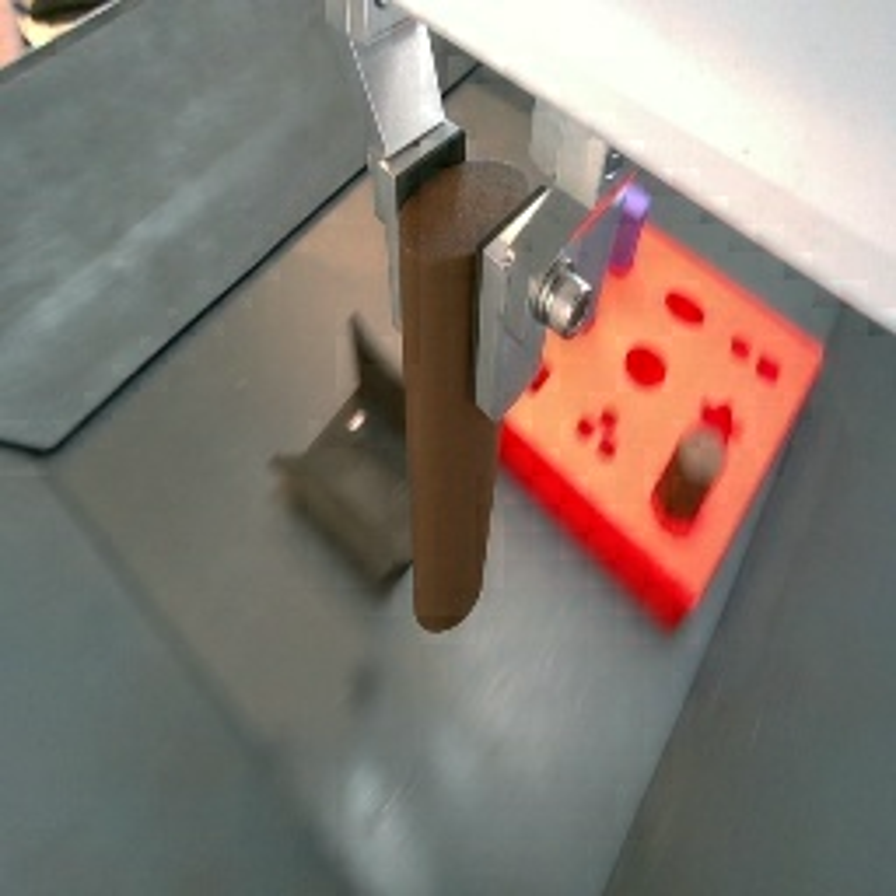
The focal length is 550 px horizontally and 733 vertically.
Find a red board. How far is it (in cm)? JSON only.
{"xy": [673, 348], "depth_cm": 46.3}
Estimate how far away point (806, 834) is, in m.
0.288
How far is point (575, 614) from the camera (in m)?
0.416
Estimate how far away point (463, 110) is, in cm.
68.6
